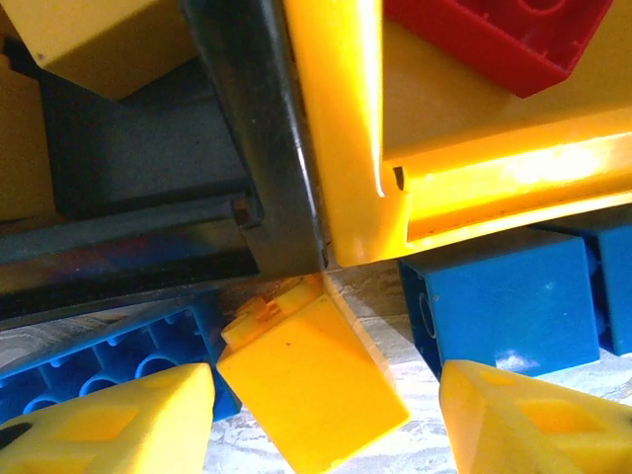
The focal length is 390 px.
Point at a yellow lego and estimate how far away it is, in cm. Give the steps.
Location: (297, 362)
Opposite edges: (258, 298), (356, 451)
Size in pixels = sqrt((356 - 258)**2 + (451 - 298)**2) = 182 px
True size ~ 4.5 cm
Distance = focal length * true size / size in pixels = 390 * 4.5 / 182 = 9.6 cm
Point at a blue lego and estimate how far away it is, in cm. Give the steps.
Location: (501, 300)
Opposite edges: (412, 326), (589, 288)
Size in pixels = sqrt((589 - 412)**2 + (326 - 288)**2) = 181 px
True size ~ 4.6 cm
Distance = focal length * true size / size in pixels = 390 * 4.6 / 181 = 9.9 cm
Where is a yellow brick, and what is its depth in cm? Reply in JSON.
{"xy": [111, 46], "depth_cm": 8.4}
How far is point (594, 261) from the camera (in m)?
0.093
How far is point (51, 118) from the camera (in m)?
0.111
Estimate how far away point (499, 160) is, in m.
0.079
